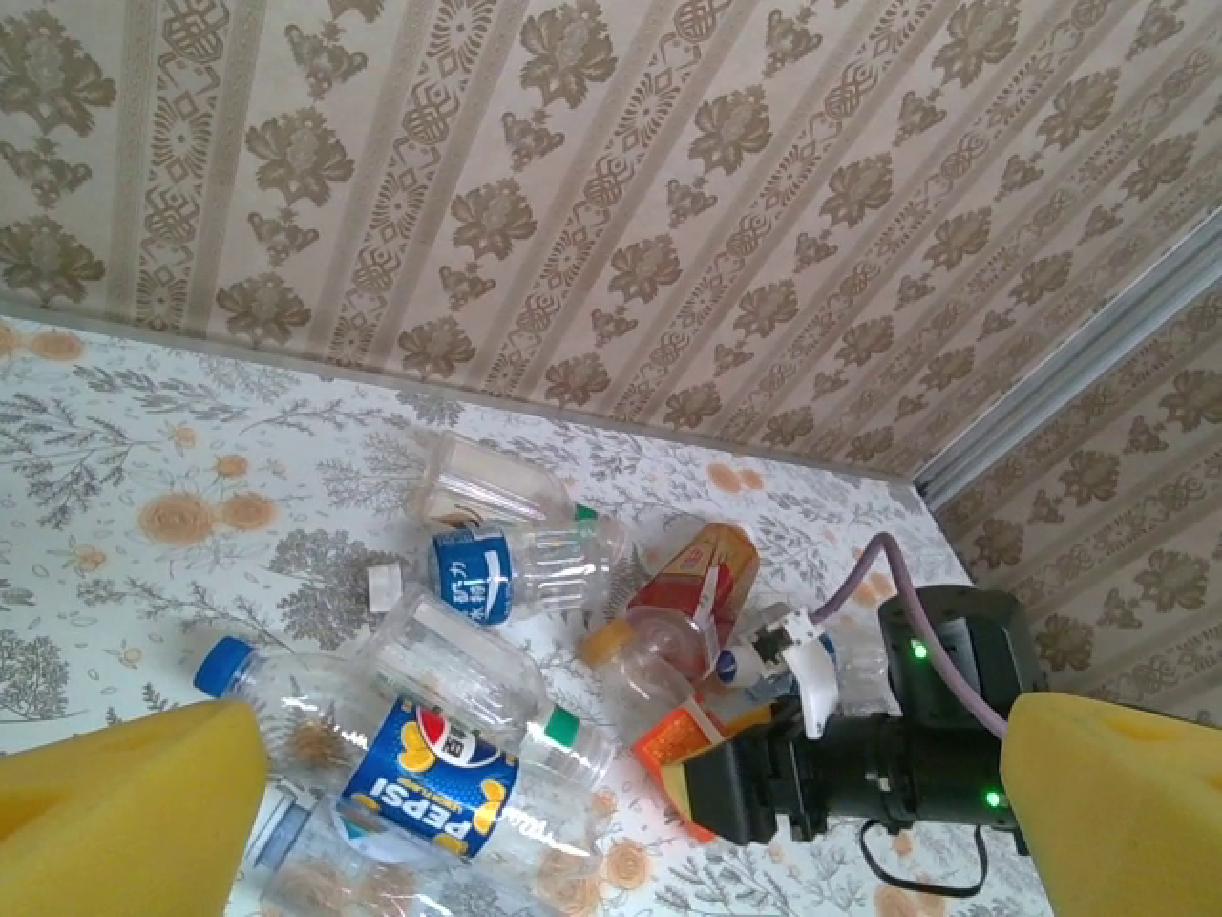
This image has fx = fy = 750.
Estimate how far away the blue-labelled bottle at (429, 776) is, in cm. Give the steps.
Real size ≈ 23.7 cm
Endpoints: (203, 663), (598, 860)
Apparent size = √((598 - 203)² + (860 - 663)²) = 441 px
Distance from the camera = focal length × real size / apparent size = 750 × 23.7 / 441 = 40.3 cm
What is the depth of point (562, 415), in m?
0.72
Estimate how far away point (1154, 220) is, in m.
0.75
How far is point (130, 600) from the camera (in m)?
0.42
